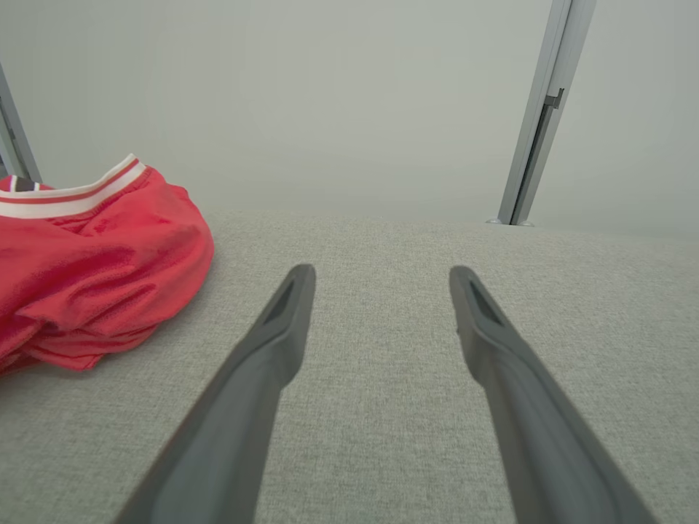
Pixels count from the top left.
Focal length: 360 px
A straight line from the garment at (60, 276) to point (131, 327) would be 4.5 centimeters long.
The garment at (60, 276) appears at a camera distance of 20.8 centimeters.
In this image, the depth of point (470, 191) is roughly 69.7 centimeters.
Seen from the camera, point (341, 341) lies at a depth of 24.9 centimeters.
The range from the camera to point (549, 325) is 25.6 centimeters.
